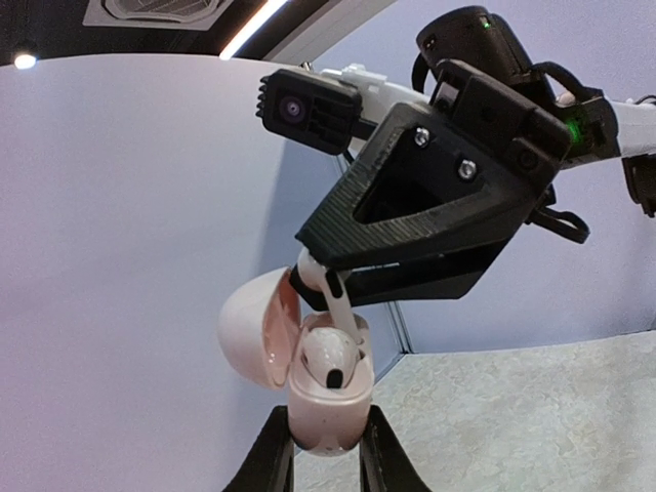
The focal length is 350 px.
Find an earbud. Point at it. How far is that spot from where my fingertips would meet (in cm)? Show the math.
Where the fingertips would meet: pixel (326, 421), depth ~ 9.3 cm
Earbud: pixel (329, 353), depth ~ 7.7 cm
Ahead = object depth - fingertip depth = 7.7 - 9.3 = -1.6 cm
Right of the fingertips ~ 0.1 cm
Down from the fingertips ~ -2.7 cm
Total distance = sqrt(ahead**2 + right**2 + down**2) = sqrt((-1.6)**2 + 0.1**2 + (-2.7)**2) = 3.1 cm
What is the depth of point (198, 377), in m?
0.59
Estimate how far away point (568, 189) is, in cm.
63.6
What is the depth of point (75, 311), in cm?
47.0
